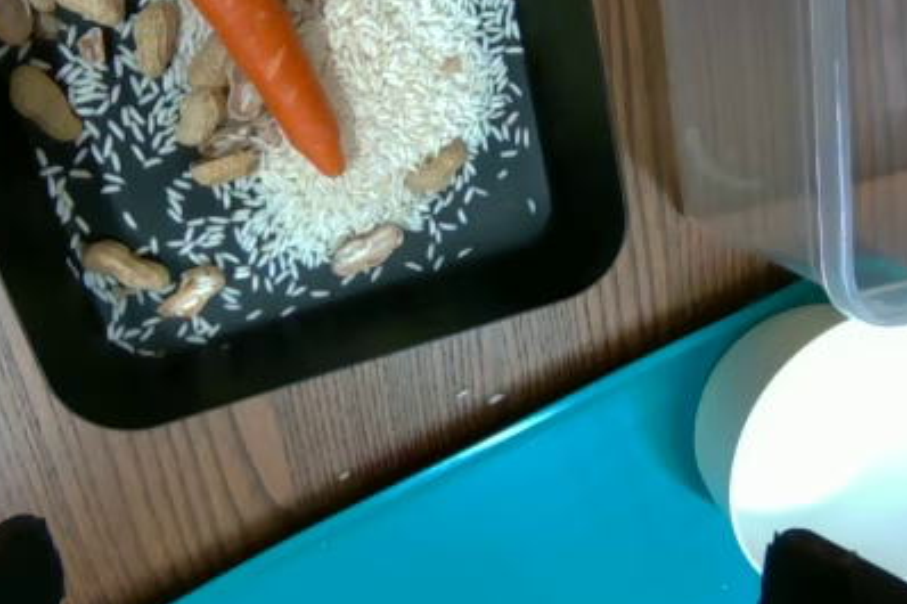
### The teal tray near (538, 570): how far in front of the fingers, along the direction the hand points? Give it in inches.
6.3 in in the pointing direction.

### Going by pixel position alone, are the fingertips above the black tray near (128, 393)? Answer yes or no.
No.

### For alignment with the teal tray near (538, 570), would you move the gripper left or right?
Right, I think.

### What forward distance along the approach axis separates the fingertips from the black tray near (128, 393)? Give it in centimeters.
About 13.2 cm along the axis.

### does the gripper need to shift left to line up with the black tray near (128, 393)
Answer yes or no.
Yes

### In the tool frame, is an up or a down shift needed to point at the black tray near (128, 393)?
You'd move down.

